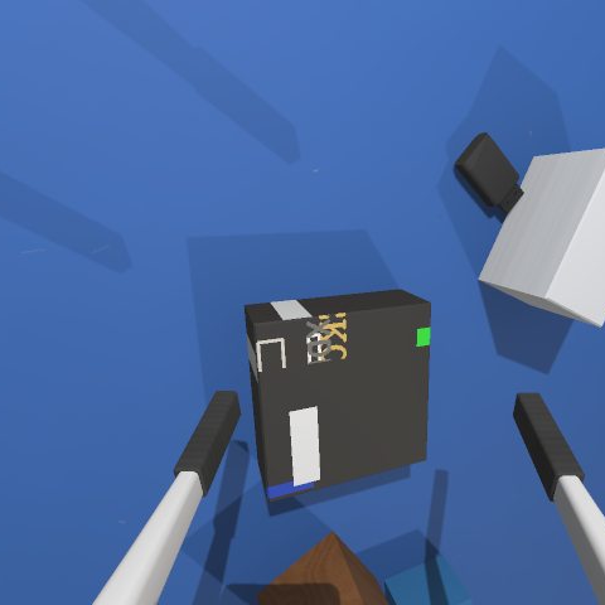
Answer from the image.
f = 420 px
the plug lateral side vs the fingertips = Right
the block near (574, 232) z-depth = 17.7 centimeters
Wrist-cam up/down from the tool axis toward the point at (416, 111) = Up
the box near (338, 387) left or right of hand = Left
side offset from the jaws to the block near (574, 232) = 8.4 centimeters to the right
L/R offset from the gripper to the point at (416, 111) = 1.7 centimeters to the right
the point at (163, 0) offset from gripper (L/R) = 7.6 centimeters to the left
Camera frame vertical offset sign from the tool axis for the block near (574, 232) = Up
